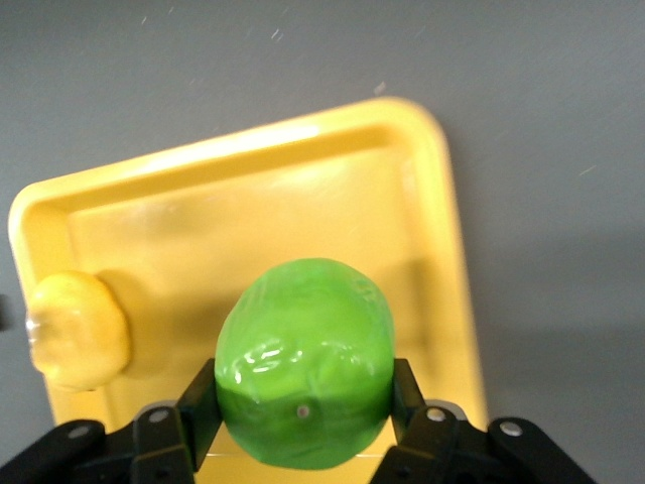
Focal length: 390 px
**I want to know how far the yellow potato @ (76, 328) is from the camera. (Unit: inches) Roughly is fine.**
11 inches, roughly.

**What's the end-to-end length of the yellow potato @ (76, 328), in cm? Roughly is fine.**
I make the yellow potato @ (76, 328) about 9 centimeters.

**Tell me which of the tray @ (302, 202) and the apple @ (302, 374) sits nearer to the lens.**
The apple, I think.

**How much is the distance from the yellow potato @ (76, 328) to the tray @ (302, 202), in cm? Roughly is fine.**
Roughly 18 centimeters.

